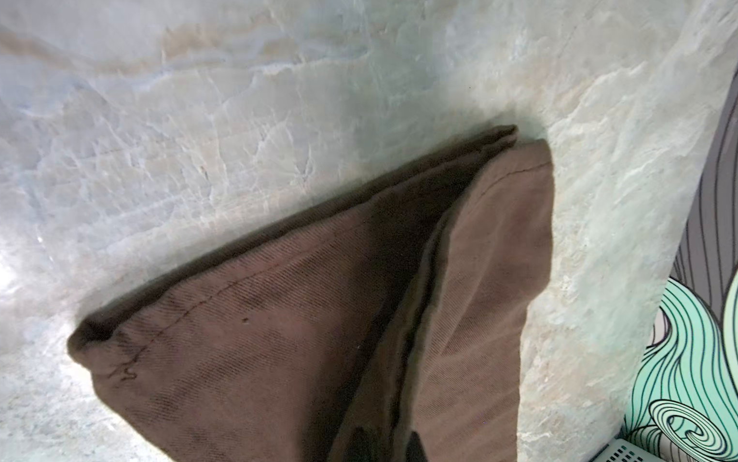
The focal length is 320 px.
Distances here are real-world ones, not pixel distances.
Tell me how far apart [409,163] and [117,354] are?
0.14m

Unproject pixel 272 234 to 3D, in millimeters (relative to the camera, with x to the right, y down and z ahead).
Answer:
(-41, 2, 143)

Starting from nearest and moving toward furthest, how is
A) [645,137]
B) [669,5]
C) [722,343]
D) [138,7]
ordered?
[138,7] < [669,5] < [645,137] < [722,343]

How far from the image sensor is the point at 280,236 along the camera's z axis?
143 mm

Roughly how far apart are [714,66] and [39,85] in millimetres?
403

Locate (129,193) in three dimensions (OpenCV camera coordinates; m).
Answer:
(-0.082, -0.012, 0.115)

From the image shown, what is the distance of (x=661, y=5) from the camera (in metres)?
0.20

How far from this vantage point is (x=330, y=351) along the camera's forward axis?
0.563 feet

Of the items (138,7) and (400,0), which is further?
(400,0)

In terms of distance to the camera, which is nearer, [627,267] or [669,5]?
[669,5]

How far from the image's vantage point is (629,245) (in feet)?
1.01

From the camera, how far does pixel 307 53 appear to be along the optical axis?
0.12 m

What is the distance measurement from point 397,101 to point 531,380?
0.31m

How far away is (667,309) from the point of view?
43.6 centimetres

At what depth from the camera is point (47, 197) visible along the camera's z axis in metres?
0.11

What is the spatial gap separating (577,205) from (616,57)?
0.295 ft

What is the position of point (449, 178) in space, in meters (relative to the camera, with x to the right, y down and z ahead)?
(0.041, -0.025, 0.168)

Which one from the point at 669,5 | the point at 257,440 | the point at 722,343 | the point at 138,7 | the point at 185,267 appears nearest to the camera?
the point at 138,7

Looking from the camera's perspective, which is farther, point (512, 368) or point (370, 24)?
point (512, 368)

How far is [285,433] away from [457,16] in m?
0.21

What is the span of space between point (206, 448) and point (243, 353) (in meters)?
0.06

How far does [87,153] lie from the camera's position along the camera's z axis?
0.351ft

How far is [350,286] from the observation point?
16.3 centimetres
